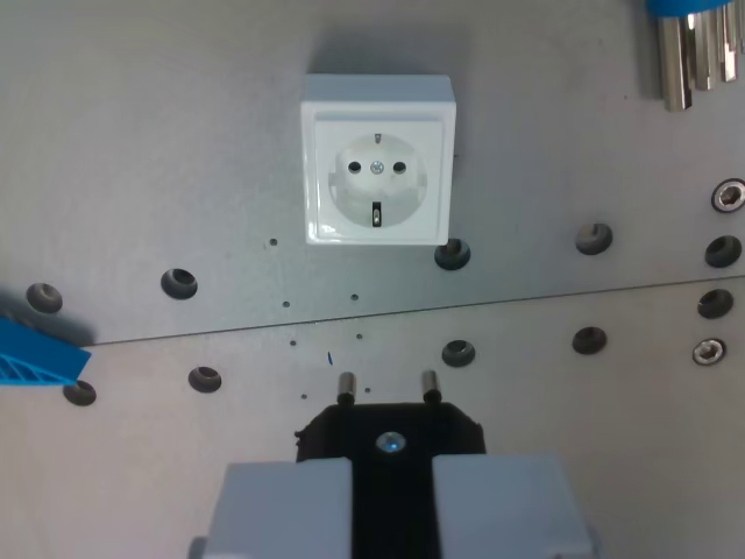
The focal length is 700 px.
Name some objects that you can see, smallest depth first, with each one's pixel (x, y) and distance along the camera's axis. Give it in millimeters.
1. white power socket: [378, 151], 286 mm
2. metal pin: [704, 29], 288 mm
3. metal pin: [675, 77], 303 mm
4. blue plastic part: [28, 356], 350 mm
5. metal screw: [708, 352], 386 mm

